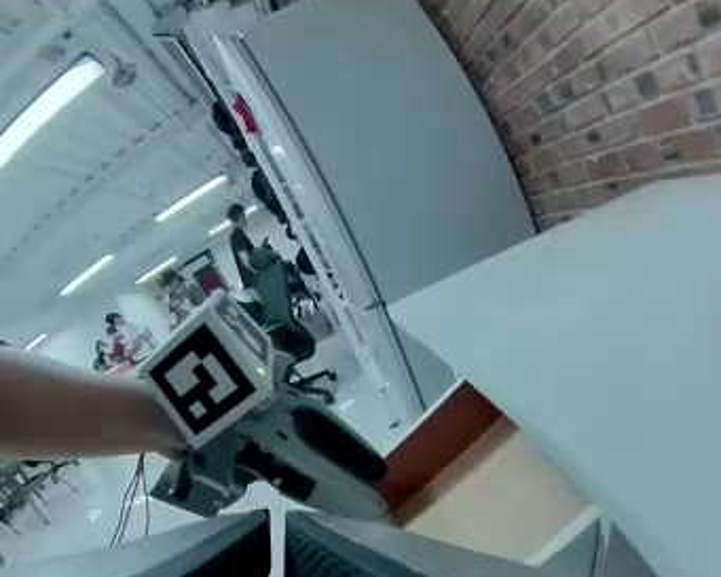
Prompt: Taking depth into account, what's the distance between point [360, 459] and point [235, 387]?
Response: approximately 5.9 in

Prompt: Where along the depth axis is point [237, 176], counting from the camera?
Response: approximately 155.4 in

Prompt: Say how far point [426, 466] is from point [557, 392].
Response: approximately 15.8 in

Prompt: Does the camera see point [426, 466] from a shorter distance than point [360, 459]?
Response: no

